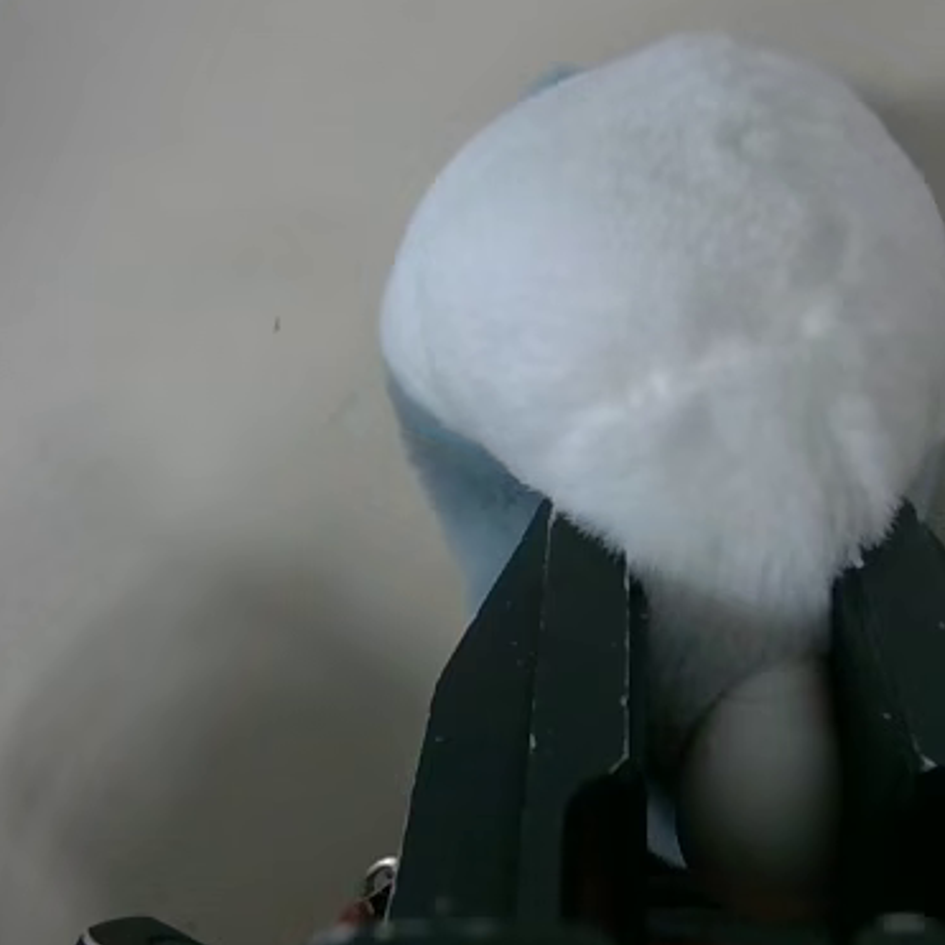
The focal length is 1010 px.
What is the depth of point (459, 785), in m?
0.060
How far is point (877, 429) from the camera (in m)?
0.072
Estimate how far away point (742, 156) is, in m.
0.076
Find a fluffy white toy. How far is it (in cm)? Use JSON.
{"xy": [676, 296], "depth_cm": 7.1}
